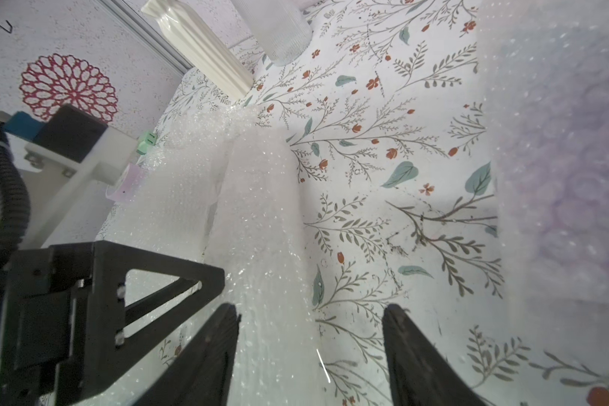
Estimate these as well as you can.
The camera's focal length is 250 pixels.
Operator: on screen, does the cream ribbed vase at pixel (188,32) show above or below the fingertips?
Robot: above
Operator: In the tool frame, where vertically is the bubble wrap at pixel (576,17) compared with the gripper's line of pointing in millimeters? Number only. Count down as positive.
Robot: -99
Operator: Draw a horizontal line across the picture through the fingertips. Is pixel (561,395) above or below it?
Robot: below
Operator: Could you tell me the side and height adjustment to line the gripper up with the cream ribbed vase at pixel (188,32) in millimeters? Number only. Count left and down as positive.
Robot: (+187, -99)
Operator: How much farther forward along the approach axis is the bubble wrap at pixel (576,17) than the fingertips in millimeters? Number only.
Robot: 93
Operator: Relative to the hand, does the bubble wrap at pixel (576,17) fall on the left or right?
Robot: right
